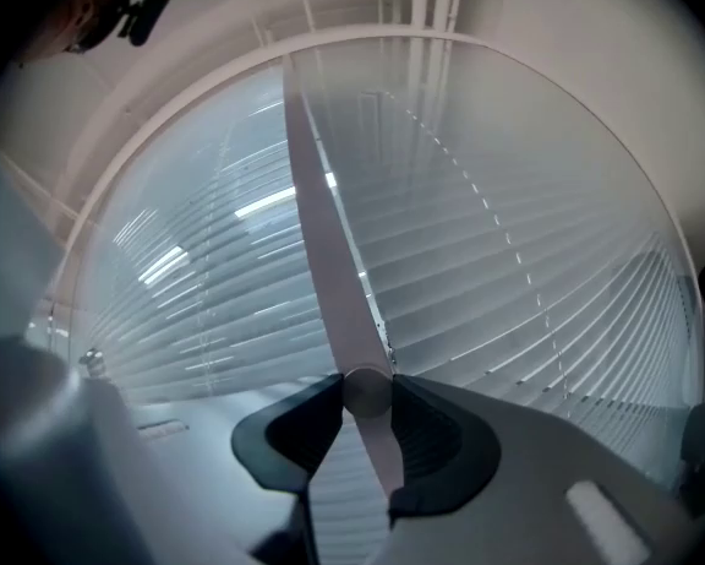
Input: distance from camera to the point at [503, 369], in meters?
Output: ~0.119 m
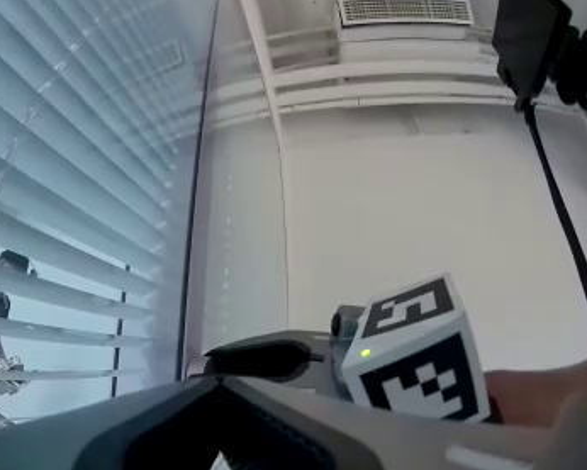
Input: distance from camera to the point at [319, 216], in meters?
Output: ~1.653 m
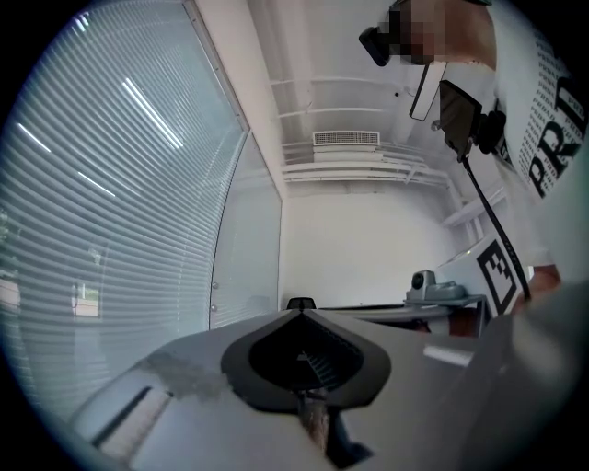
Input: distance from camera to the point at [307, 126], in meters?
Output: ~1.795 m
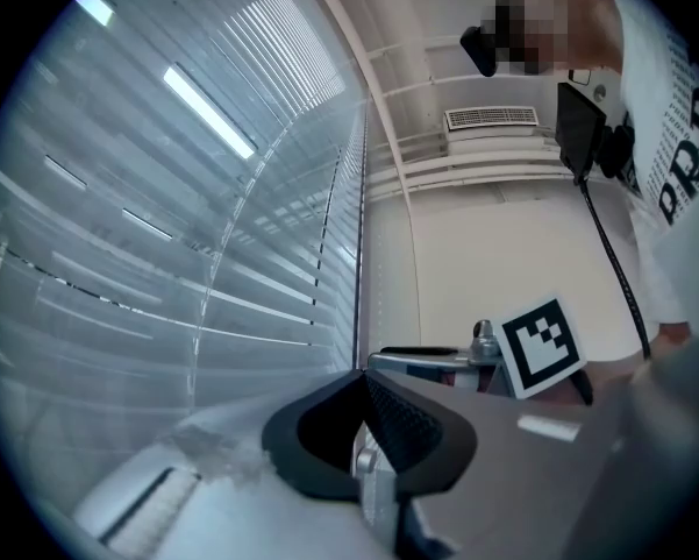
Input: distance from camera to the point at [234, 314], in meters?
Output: ~0.117 m
